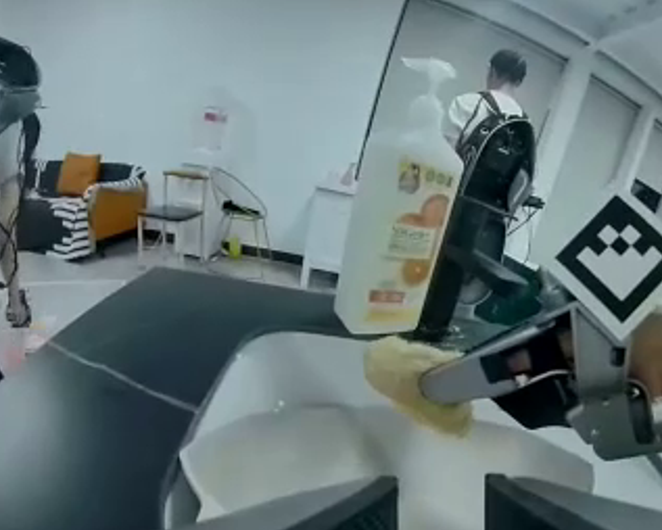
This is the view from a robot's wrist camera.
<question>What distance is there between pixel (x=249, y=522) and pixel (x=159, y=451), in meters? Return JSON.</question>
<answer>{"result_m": 0.16}</answer>
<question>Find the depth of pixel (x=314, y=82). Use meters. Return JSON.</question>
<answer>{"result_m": 2.57}</answer>
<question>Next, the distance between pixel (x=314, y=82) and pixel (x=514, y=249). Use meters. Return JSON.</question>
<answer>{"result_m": 2.33}</answer>
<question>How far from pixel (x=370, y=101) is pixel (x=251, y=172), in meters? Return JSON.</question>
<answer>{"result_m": 1.13}</answer>
